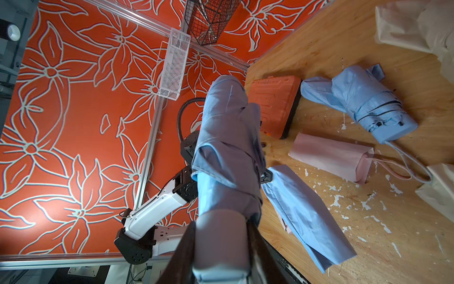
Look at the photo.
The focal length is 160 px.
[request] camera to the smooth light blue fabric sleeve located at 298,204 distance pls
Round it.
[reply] The camera is 10 in from the smooth light blue fabric sleeve located at 298,204.
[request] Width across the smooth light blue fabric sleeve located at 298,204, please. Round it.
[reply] That'd be about 3 in.
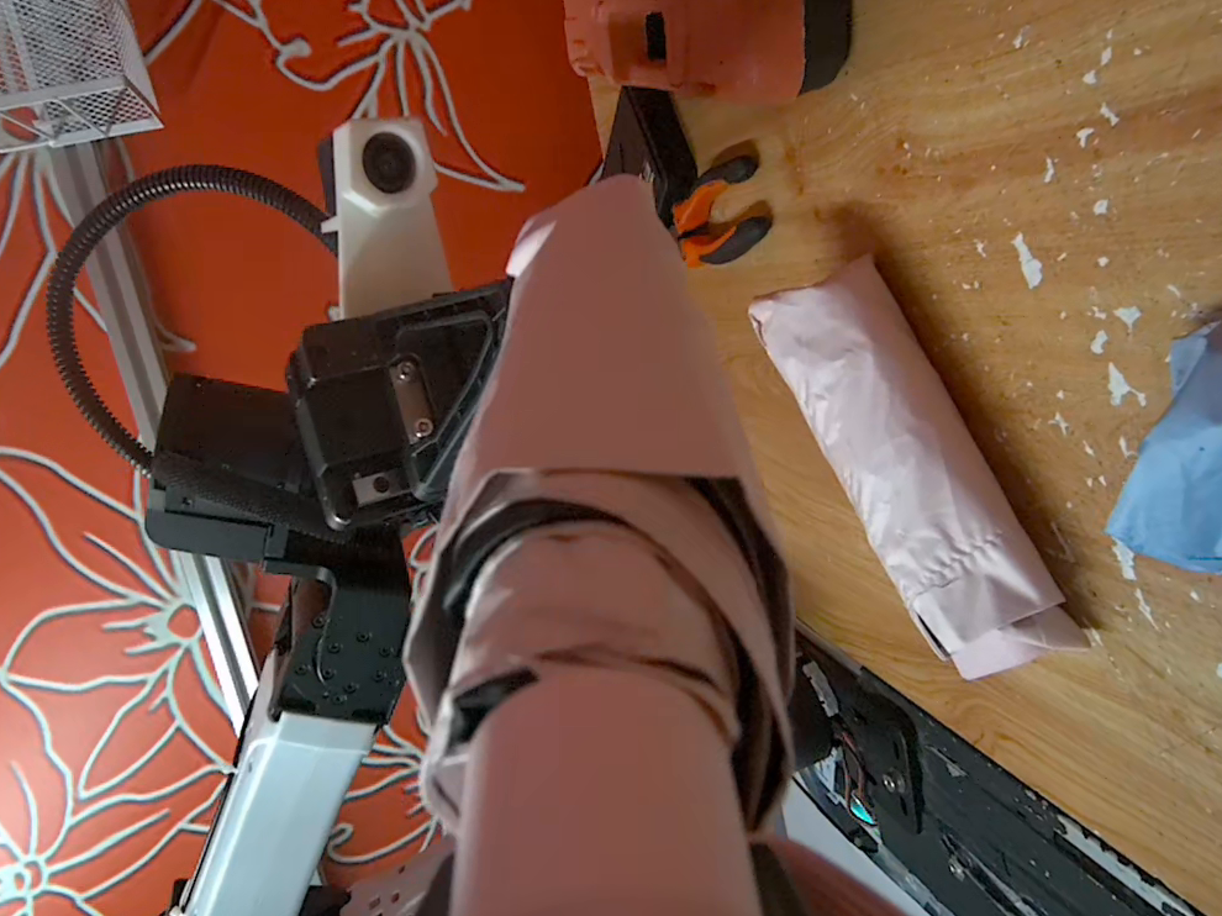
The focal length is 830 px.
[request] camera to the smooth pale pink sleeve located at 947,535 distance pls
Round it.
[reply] The camera is 13 in from the smooth pale pink sleeve located at 947,535.
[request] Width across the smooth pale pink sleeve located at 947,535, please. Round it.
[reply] That'd be about 2 in.
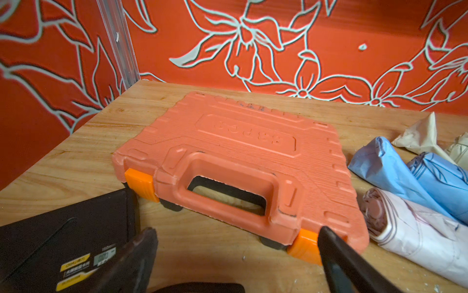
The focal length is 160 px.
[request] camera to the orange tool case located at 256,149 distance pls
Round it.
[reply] The camera is 8 in from the orange tool case located at 256,149.
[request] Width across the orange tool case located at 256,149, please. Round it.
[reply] That'd be about 10 in.
